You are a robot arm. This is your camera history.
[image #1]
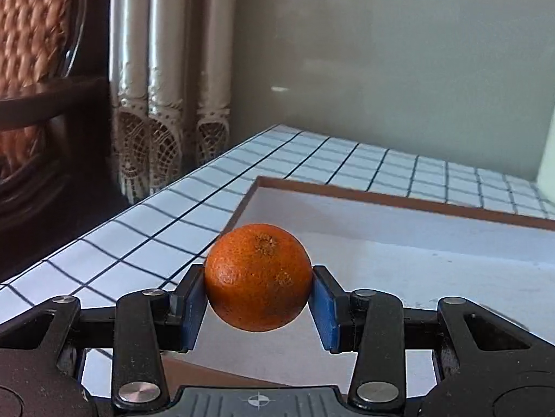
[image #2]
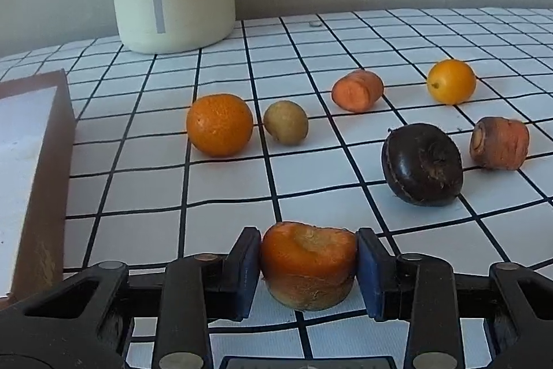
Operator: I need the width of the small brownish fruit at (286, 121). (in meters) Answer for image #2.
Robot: Around 0.028 metres, I'd say.
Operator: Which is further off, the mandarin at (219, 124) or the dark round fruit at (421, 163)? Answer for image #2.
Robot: That would be the mandarin.
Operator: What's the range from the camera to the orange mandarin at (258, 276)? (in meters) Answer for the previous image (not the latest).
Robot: Looks like 0.118 metres.
